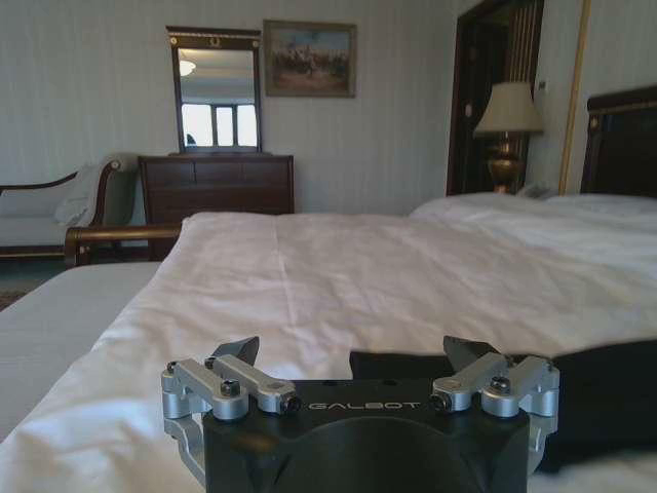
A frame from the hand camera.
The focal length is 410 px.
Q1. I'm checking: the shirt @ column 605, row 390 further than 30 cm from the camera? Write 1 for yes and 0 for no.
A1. 1

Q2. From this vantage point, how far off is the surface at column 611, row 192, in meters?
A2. 2.132 m

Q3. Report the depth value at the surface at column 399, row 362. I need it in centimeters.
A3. 44.7 cm

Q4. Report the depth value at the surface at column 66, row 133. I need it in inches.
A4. 128.1 in

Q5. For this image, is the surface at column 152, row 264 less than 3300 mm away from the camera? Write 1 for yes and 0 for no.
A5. 1

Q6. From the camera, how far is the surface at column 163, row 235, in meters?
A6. 1.738 m

